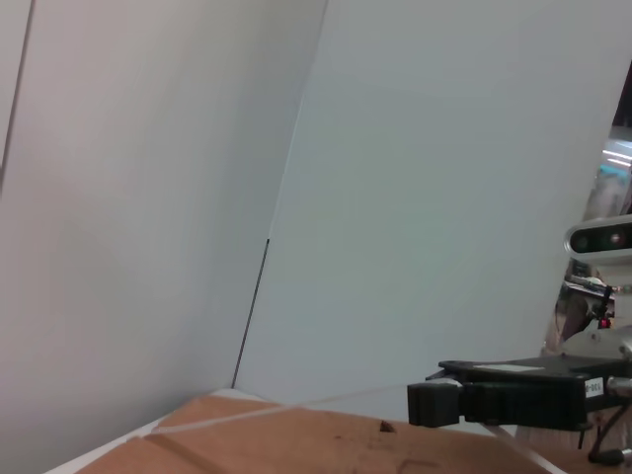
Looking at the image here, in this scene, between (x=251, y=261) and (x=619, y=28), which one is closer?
(x=619, y=28)

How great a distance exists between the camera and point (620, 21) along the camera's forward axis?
27.82 inches

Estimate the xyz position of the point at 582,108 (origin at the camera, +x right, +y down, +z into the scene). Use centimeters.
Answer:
(32.6, -15.7, 72.6)

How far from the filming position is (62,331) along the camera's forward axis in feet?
2.175

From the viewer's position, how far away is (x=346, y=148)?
0.855 meters

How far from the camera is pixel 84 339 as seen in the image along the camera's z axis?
0.689 metres

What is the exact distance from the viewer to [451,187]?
79.4cm

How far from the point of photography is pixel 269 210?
2.947 feet

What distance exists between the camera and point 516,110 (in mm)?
757

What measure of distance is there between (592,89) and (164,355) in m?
0.631

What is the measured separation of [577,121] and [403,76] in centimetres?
22.7

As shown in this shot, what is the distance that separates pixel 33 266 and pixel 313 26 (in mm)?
501

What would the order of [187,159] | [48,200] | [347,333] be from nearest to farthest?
[48,200] < [187,159] < [347,333]

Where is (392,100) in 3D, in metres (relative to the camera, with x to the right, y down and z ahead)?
(0.113, -0.191, 0.824)

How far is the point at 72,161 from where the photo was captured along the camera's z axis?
61.1 cm

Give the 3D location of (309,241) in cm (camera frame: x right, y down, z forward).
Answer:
(0.0, 0.3, 88.4)

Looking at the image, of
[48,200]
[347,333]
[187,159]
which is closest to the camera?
[48,200]

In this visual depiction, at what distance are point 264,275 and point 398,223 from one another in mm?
226

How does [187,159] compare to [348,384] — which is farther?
[348,384]

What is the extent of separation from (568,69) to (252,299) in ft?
1.757

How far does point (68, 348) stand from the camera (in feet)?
2.216

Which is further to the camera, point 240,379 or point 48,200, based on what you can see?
point 240,379

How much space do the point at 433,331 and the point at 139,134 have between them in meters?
0.450
